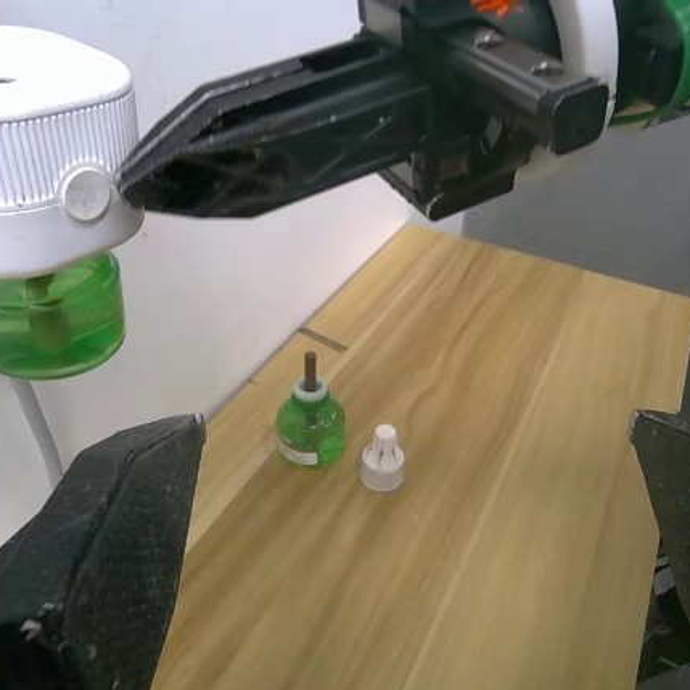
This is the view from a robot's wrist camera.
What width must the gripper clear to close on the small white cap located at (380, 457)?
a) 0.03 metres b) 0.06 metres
a)
